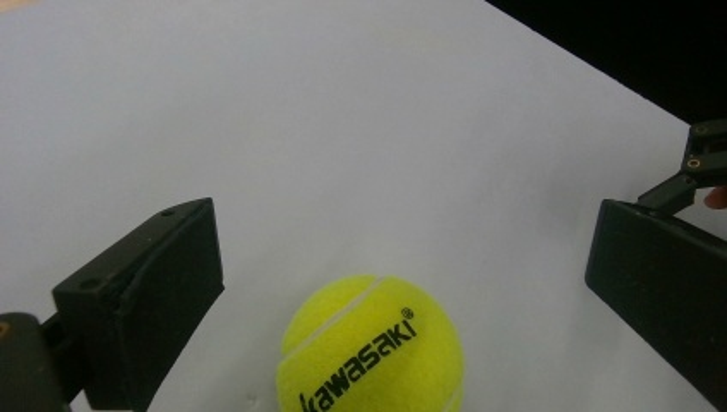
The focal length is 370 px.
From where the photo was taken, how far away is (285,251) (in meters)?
0.186

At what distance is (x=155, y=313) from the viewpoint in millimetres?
68

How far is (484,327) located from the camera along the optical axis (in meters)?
0.193

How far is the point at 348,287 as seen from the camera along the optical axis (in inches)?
5.04

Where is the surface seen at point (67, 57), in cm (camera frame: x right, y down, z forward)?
(-16.9, -8.5, 21.1)

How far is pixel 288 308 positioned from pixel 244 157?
88 mm

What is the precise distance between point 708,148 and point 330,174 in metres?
0.208

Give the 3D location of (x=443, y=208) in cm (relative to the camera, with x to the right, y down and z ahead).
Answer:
(4.8, 0.1, 22.6)

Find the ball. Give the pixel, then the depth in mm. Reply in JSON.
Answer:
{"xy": [369, 349], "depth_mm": 108}

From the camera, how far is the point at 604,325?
21.3cm

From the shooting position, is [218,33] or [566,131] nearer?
[218,33]

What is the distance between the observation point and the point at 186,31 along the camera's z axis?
0.797 ft

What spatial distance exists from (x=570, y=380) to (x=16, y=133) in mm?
304

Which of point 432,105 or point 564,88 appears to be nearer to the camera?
point 432,105

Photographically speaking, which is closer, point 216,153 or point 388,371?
point 388,371

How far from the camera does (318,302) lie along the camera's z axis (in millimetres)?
128

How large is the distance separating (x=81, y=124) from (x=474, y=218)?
0.223 metres

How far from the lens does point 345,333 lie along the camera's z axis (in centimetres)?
11.2
